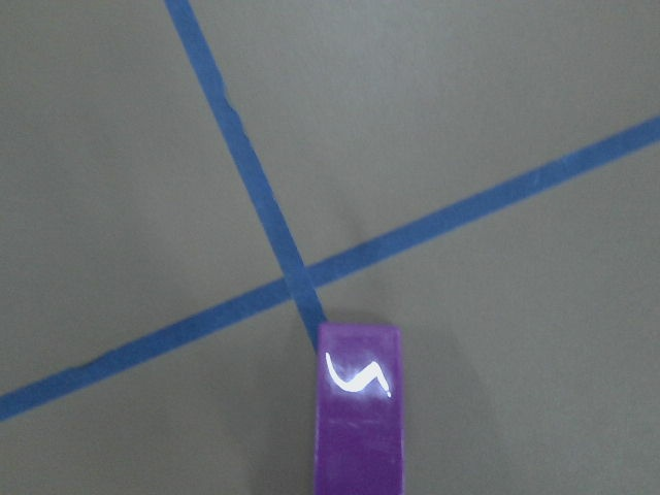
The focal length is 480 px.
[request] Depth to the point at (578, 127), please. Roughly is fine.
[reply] Maybe 205 mm.
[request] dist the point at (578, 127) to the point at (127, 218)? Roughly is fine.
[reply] About 198 mm.
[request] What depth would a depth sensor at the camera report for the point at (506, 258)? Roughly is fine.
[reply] The point at (506, 258) sits about 201 mm away.
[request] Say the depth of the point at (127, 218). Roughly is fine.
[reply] 207 mm, roughly.
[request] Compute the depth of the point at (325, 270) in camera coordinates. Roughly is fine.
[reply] Somewhere near 203 mm.
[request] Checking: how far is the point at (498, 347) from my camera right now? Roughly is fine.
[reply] Maybe 198 mm.
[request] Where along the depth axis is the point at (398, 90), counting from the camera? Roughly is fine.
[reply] The point at (398, 90) sits about 208 mm away.
